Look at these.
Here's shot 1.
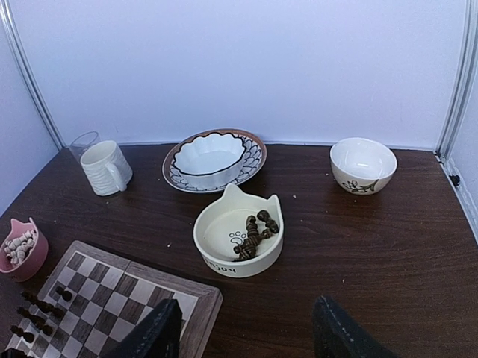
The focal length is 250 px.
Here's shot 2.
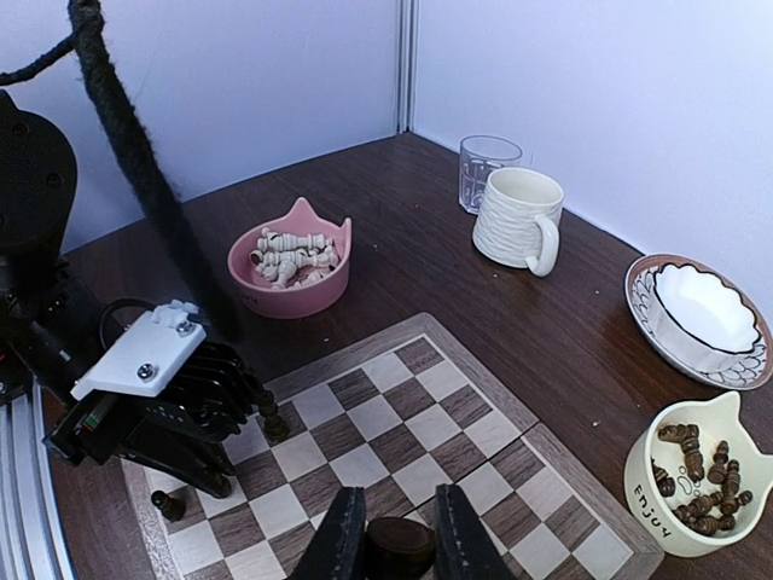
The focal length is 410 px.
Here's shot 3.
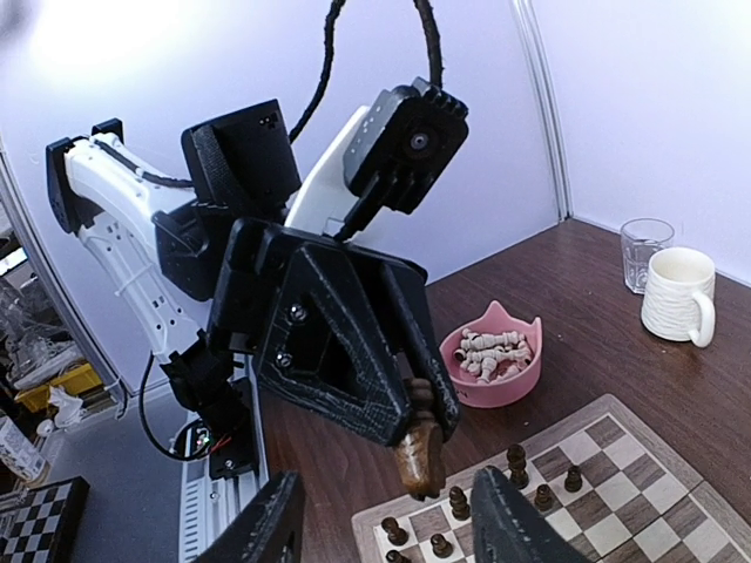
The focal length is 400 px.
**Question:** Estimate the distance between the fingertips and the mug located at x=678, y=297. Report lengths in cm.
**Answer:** 44.9 cm

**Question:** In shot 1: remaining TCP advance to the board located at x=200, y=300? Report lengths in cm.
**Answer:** 13.5 cm

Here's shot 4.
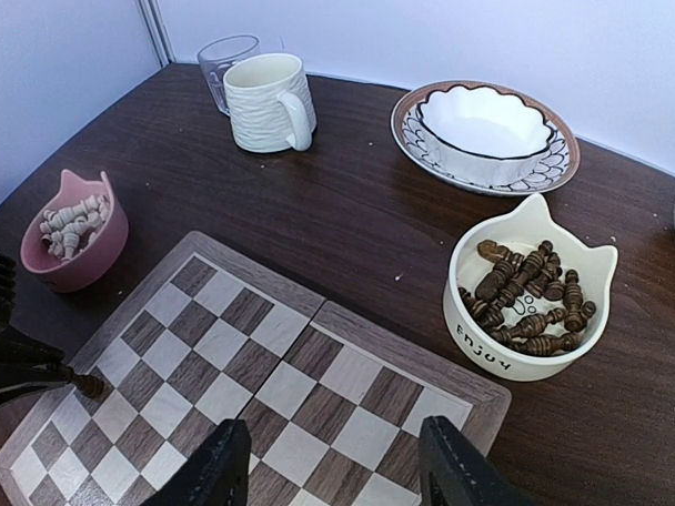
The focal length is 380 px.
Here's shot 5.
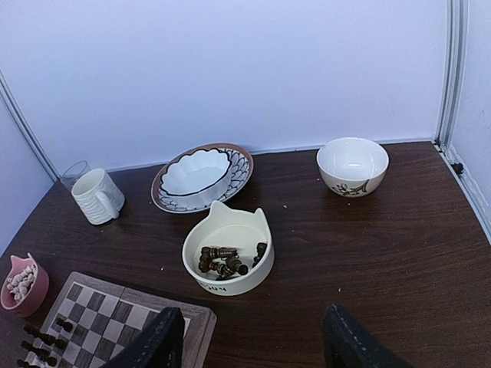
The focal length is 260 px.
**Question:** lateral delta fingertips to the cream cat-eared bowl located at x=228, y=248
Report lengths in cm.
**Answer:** 3.3 cm to the left

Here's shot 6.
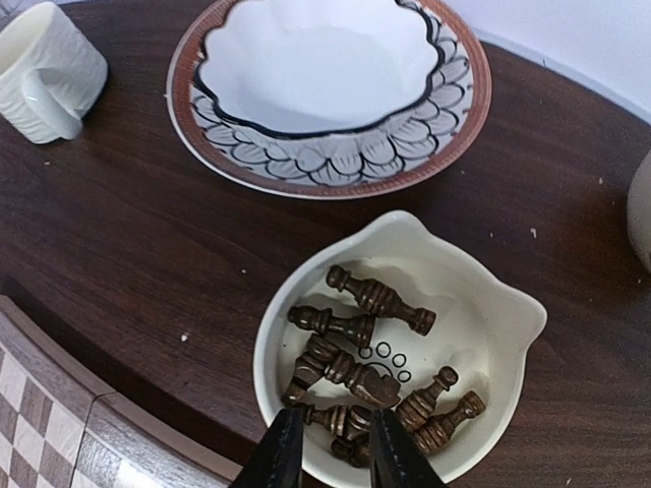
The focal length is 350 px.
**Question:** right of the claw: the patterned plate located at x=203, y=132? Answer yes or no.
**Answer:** No

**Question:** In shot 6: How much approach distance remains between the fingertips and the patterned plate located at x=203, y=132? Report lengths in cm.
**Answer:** 13.4 cm

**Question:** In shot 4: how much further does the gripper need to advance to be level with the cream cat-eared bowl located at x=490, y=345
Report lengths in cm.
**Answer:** 10.8 cm

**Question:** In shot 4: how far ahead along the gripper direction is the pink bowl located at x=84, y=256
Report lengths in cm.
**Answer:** 20.4 cm

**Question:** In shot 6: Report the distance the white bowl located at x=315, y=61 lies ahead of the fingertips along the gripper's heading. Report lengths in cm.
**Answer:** 17.9 cm

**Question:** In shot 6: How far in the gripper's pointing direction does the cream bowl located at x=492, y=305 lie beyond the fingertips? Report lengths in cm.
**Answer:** 6.3 cm

